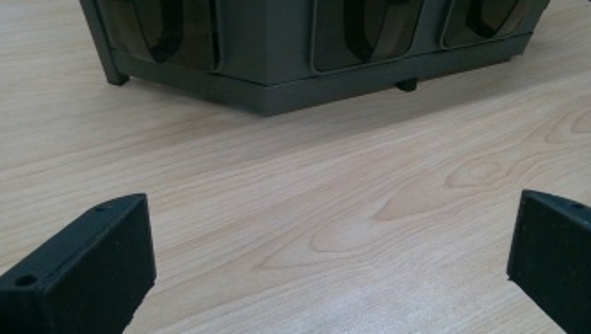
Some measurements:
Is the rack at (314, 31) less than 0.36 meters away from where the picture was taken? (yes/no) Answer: yes
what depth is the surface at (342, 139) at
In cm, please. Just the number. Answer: 23.0
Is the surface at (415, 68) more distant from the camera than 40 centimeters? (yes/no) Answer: no
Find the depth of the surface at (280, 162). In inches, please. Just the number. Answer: 8.4
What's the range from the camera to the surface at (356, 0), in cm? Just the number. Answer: 20.9
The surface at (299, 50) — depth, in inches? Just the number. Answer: 8.7
